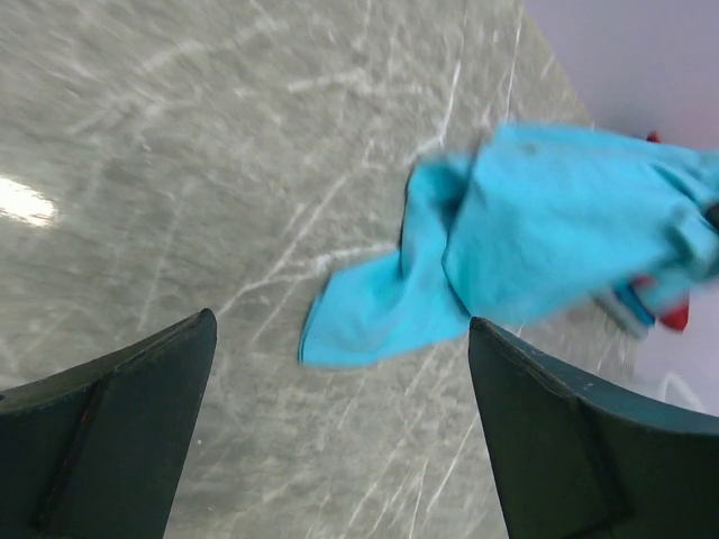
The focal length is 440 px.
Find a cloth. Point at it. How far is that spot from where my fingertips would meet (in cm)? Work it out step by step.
Where the fingertips would meet: at (340, 324), depth ≈ 14.9 cm
Cloth: at (563, 212), depth ≈ 35.3 cm
Ahead = object depth - fingertip depth = 35.3 - 14.9 = 20.4 cm
Right of the fingertips ≈ 17.2 cm
Down from the fingertips ≈ -6.6 cm
Straight-line distance = sqrt(ahead^2 + right^2 + down^2) = sqrt(20.4^2 + 17.2^2 + (-6.6)^2) = 27.5 cm
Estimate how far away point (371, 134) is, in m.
0.375
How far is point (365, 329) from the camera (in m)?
0.351
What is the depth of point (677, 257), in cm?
34.9
